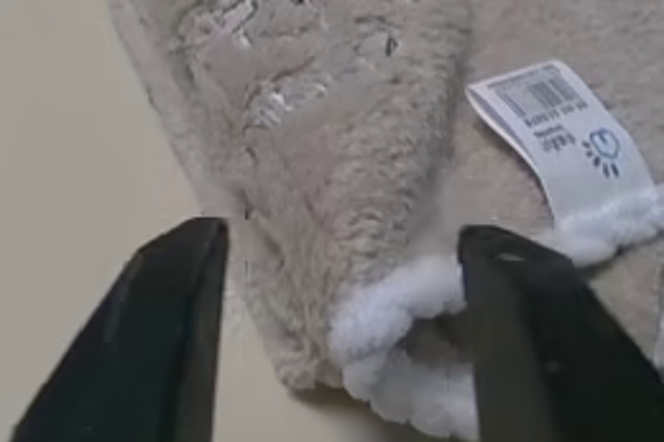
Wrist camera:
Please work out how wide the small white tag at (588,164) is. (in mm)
32 millimeters.
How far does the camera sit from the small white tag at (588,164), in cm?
19.2 centimeters.
